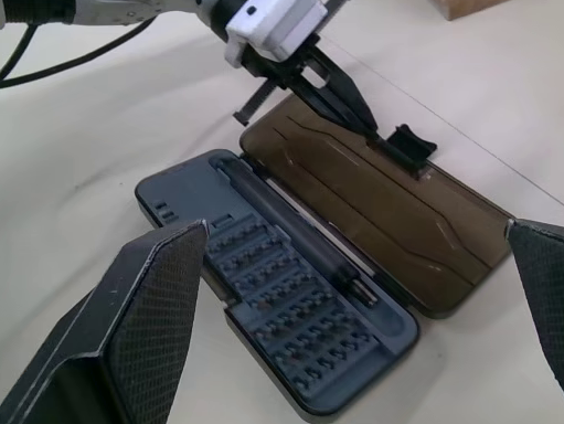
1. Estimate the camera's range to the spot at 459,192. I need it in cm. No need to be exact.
About 30 cm.
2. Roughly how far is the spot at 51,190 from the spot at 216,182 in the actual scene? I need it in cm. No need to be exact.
About 14 cm.
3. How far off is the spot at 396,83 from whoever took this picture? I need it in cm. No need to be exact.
About 40 cm.
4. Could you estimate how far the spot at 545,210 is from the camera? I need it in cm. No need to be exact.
About 29 cm.
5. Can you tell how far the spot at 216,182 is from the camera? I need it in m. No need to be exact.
About 0.32 m.
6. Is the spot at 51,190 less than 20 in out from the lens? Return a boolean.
True
